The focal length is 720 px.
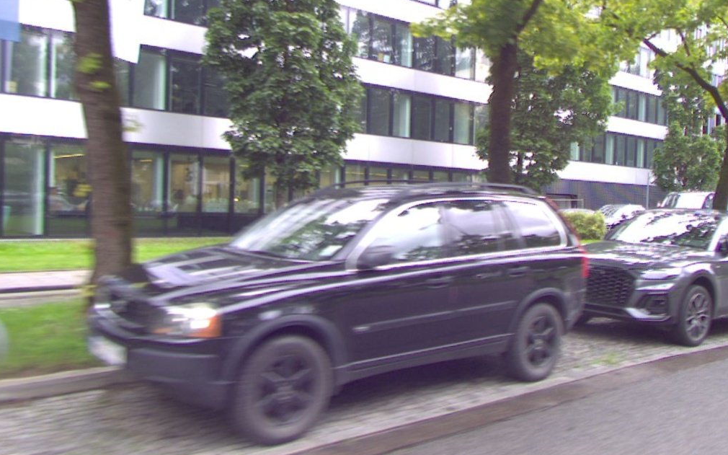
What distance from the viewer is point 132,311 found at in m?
4.79

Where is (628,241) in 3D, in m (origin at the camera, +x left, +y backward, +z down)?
(-3.45, -9.38, 0.18)

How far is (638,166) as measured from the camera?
51405mm

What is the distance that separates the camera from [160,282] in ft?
15.5

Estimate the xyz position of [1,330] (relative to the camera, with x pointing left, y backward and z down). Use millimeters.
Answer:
(3265, -6422, 892)

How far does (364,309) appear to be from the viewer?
204 inches

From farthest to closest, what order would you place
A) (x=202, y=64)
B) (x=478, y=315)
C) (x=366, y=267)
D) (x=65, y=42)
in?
(x=202, y=64) → (x=65, y=42) → (x=478, y=315) → (x=366, y=267)

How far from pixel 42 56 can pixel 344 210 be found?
20191 mm

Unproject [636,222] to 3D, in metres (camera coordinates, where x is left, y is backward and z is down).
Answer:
(-3.99, -10.50, -0.08)

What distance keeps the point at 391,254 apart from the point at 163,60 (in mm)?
23061

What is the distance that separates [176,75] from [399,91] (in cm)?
1132

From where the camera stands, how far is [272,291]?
15.5 feet

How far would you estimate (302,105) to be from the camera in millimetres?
25461

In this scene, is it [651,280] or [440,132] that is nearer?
[651,280]

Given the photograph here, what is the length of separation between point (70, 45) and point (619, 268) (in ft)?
21.4

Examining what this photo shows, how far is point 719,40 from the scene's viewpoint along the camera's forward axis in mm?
15143

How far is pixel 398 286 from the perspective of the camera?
5337 mm

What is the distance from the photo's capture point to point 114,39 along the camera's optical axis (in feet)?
22.2

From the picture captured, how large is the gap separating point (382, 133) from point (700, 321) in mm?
24913

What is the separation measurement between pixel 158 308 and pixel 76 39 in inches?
127

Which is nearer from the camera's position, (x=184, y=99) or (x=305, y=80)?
(x=305, y=80)

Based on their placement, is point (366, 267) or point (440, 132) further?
point (440, 132)

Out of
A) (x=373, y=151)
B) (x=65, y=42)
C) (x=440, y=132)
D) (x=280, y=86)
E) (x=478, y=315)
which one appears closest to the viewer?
(x=478, y=315)
